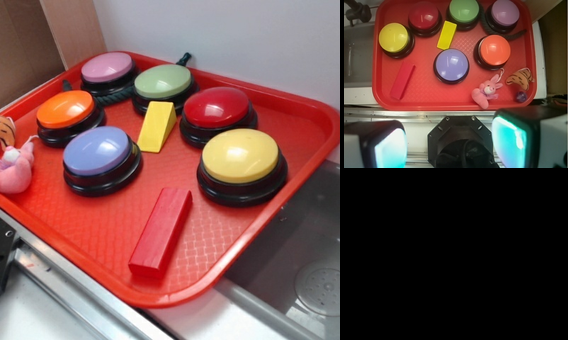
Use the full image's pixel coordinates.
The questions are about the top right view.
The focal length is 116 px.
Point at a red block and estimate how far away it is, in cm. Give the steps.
Pixel: (402, 80)
Edge pixels: (394, 98), (409, 63)
Size in pixels = sqrt((409 - 394)^2 + (98 - 63)^2) = 38 px
Physical size: about 9.5 cm
Distance from the camera = focal length * physical size / size in pixels = 116 * 9.5 / 38 = 29.0 cm
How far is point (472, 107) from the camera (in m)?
0.286
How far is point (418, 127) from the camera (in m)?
0.291
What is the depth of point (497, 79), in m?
0.296
